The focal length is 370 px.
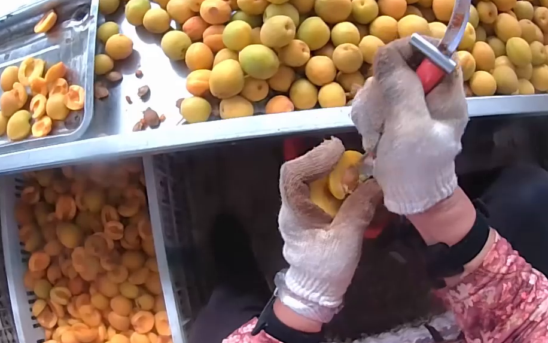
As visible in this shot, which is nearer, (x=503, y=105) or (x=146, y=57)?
(x=503, y=105)

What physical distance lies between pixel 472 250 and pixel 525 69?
35.7 cm

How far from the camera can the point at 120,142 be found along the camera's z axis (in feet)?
1.345

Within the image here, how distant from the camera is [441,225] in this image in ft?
0.844

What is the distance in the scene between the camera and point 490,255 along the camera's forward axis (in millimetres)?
253

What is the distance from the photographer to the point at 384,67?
22.4cm

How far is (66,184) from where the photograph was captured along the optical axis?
2.077 ft

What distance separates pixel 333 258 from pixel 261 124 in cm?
18.8

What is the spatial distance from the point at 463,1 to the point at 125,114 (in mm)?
448

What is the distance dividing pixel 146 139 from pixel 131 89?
0.396ft

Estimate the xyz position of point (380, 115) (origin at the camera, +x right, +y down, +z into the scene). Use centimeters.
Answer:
(7.3, -3.8, 24.2)

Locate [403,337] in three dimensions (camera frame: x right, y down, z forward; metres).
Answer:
(0.240, 0.300, 0.592)

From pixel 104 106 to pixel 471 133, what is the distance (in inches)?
32.92

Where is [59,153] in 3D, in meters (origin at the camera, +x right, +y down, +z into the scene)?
(-0.273, -0.024, 0.411)

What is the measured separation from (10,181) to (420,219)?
0.747 m

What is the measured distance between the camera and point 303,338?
0.314 meters

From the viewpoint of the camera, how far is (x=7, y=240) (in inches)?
22.39

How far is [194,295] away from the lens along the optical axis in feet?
2.246

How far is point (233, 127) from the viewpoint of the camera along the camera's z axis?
16.50 inches
